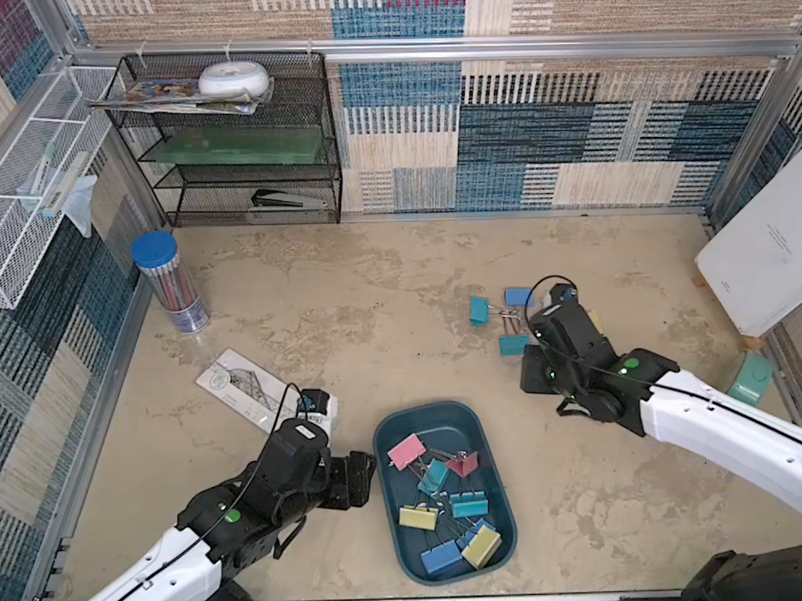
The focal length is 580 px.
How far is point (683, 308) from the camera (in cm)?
107.5
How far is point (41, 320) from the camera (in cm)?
88.5
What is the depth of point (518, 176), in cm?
120.5
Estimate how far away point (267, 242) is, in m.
1.194
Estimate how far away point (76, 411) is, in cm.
97.0
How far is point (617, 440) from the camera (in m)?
0.921
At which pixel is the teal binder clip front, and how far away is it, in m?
(433, 479), 0.859 m
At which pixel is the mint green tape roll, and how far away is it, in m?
(756, 370), 0.849 m
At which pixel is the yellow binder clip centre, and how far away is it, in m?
(421, 515), 0.826 m
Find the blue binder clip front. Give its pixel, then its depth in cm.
(440, 557), 80.4 cm
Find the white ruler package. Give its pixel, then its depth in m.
(257, 392), 0.975 m
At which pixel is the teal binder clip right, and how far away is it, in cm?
(465, 504), 84.1 cm
